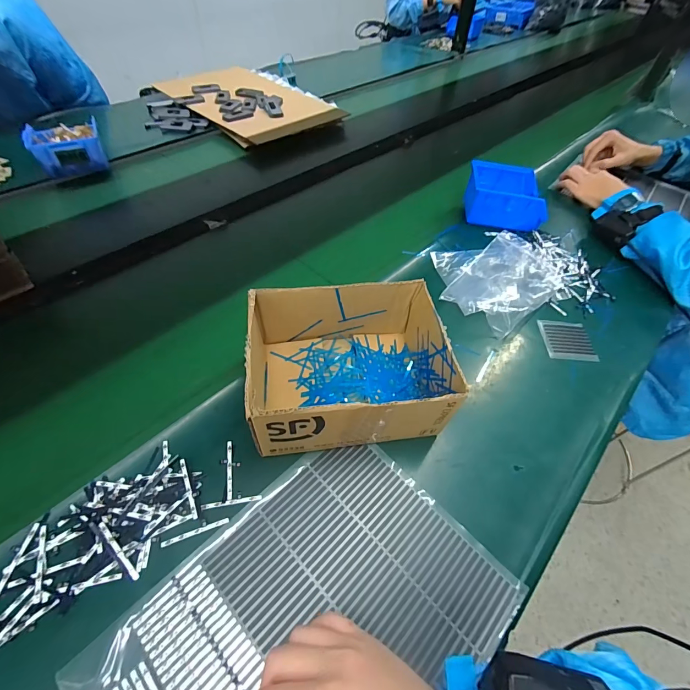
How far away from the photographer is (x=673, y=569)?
1.003 m

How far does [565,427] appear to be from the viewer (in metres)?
0.427

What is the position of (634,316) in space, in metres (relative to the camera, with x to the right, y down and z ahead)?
(0.452, -0.045, 0.557)

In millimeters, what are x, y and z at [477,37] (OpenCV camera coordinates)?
(634, -1474, 1705)

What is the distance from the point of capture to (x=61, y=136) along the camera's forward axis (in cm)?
73.4

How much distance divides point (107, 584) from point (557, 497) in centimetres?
43.0

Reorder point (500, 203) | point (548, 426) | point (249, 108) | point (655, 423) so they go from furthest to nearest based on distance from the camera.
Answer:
point (249, 108)
point (655, 423)
point (500, 203)
point (548, 426)

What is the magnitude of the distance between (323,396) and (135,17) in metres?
2.661

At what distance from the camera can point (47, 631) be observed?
28.4cm

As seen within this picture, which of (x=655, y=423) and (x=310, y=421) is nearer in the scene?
(x=310, y=421)

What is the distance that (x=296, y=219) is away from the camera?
0.761m

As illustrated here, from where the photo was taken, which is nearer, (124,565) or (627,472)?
(124,565)

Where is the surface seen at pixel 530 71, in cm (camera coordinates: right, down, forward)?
(107.5, -158.5, 206.2)

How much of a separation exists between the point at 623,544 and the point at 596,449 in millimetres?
940

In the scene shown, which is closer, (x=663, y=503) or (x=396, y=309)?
(x=396, y=309)

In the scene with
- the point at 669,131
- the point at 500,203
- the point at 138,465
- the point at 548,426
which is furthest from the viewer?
the point at 669,131

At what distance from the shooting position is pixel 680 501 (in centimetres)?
112.0

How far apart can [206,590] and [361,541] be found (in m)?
0.139

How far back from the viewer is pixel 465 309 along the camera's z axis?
0.521 metres

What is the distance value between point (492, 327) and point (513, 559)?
11.20 inches

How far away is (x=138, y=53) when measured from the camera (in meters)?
2.040

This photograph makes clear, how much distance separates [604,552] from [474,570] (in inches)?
39.56

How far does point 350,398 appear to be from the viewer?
0.416 m
